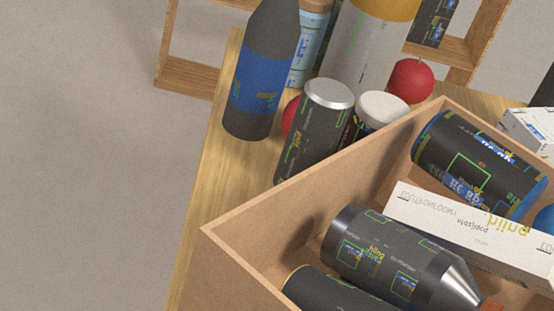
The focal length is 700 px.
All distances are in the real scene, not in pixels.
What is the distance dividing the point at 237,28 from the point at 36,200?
77.1 cm

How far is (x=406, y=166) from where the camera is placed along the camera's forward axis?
0.825 meters

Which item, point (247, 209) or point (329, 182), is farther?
point (329, 182)

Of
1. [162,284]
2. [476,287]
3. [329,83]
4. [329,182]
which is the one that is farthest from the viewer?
[162,284]

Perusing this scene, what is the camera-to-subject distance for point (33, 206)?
5.102 ft

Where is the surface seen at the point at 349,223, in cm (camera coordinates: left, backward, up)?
(-6.5, -62.7, -6.1)

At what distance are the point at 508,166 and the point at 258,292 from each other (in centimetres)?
29.1

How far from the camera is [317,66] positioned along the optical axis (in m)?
0.983

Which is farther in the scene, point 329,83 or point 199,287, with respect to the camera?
point 329,83

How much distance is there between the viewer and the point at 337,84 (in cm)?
71.6

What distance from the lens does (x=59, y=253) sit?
147.1 centimetres

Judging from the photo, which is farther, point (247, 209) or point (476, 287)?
point (476, 287)

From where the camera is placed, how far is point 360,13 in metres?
0.825

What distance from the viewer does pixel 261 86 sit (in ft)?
2.567

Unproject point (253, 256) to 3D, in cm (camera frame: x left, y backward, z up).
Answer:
(2.1, -62.5, -9.0)

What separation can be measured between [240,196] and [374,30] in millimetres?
258

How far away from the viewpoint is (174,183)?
1734 mm

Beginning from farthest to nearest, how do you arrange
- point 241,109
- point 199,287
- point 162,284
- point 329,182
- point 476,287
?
point 162,284 > point 241,109 > point 329,182 > point 476,287 > point 199,287

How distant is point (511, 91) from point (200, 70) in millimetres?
1198

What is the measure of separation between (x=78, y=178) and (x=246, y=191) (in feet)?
3.287

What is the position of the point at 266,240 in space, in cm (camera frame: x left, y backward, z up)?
(0.9, -62.8, -7.7)

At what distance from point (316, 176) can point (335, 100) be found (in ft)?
0.327

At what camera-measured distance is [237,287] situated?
0.519 meters
